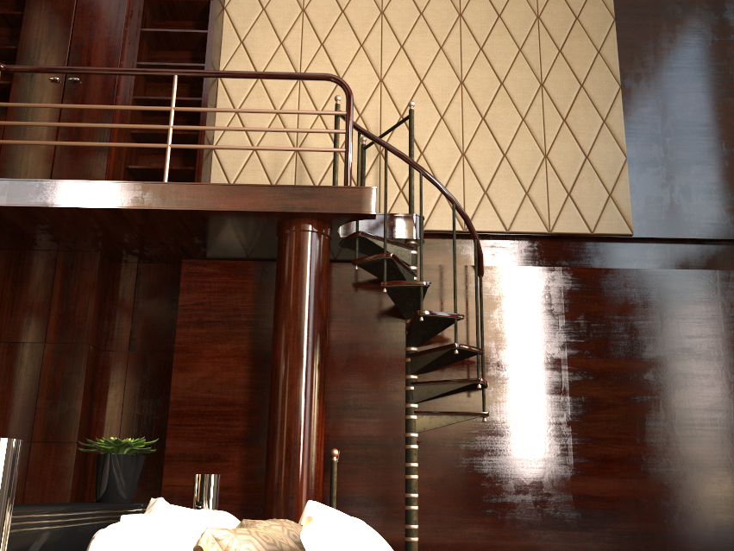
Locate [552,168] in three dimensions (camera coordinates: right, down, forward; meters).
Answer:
(1.35, -0.77, 5.52)

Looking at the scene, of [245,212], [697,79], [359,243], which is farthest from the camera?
[697,79]

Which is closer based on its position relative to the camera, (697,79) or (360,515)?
(360,515)

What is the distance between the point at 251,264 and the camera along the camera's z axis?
15.4 ft

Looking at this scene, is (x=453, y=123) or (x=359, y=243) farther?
(x=453, y=123)

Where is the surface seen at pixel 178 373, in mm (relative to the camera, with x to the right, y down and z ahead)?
(-1106, 573, 4515)

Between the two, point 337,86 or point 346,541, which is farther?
point 337,86

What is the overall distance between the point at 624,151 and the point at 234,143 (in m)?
2.85

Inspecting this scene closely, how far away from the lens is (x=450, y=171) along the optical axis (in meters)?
5.49

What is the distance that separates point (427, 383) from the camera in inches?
175

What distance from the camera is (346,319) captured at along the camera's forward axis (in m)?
4.62

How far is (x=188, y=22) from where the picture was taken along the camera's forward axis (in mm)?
5841

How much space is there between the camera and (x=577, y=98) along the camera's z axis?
567 centimetres

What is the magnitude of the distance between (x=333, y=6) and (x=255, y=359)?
2908 millimetres

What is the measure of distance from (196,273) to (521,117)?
2.65m

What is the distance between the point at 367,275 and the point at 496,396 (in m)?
1.06

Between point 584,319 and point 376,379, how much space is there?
1319mm

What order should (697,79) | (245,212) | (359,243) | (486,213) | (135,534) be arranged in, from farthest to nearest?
(697,79)
(486,213)
(359,243)
(245,212)
(135,534)

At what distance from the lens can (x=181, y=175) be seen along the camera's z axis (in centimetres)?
534

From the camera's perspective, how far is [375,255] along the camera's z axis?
4.33 meters

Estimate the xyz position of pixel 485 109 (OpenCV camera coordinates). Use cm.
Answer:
(88, -123, 564)

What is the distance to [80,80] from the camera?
17.0 feet

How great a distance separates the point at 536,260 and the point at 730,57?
2281 mm
